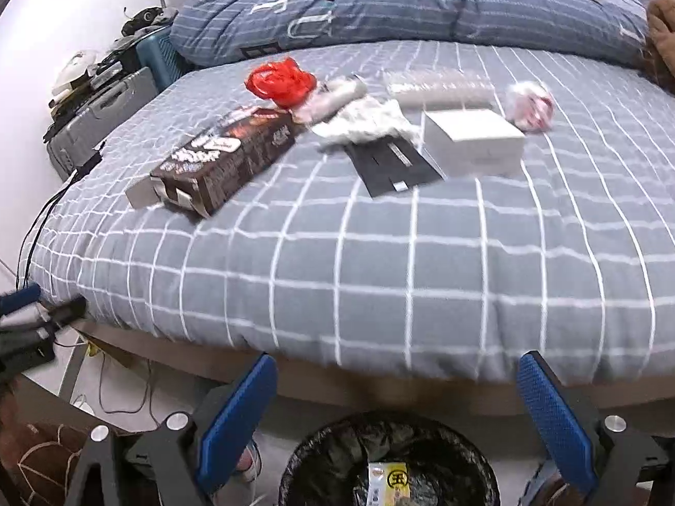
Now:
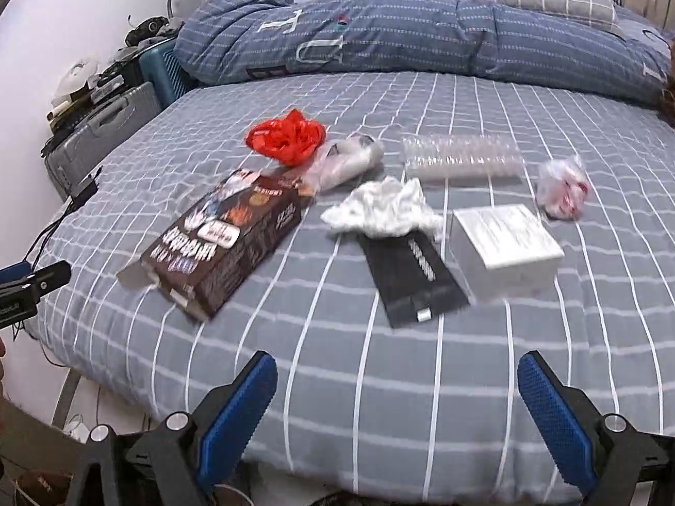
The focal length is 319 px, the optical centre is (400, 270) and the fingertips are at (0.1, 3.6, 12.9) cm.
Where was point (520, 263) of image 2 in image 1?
[485, 138]
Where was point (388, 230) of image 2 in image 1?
[369, 132]
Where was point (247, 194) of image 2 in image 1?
[247, 119]
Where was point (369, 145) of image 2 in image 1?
[354, 80]
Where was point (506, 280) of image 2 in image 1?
[474, 157]
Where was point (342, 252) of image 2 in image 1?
[330, 158]
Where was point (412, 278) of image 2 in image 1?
[390, 165]
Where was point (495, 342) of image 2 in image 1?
[467, 204]
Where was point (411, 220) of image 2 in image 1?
[390, 125]
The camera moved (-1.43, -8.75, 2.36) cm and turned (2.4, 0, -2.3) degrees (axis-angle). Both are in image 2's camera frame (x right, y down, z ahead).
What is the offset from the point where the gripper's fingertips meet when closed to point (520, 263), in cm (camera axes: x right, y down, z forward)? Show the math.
Match in image 1: (485, 138)
Lens distortion: too large to triangulate
Depth ≈ 21.6 cm
Right of the camera ≈ 8.6 cm
Down from the camera ≈ -0.5 cm
Offset = (right, down, depth) - fingertips = (8.6, -0.5, 21.6) - (0.1, 3.6, 12.9) = (8.5, -4.1, 8.7) cm
Between the fingers? no
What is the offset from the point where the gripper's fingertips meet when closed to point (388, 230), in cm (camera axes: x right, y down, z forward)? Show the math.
Match in image 1: (369, 132)
Lens distortion: too large to triangulate
Depth ≈ 27.7 cm
Right of the camera = (x - centre x) × depth / focal length = (388 - 400) × 27.7 / 319 = -1.0 cm
Down from the camera = (y - centre y) × depth / focal length = (230 - 270) × 27.7 / 319 = -3.5 cm
Offset = (right, down, depth) - fingertips = (-1.0, -3.5, 27.7) - (0.1, 3.6, 12.9) = (-1.1, -7.1, 14.8) cm
Between the fingers? no
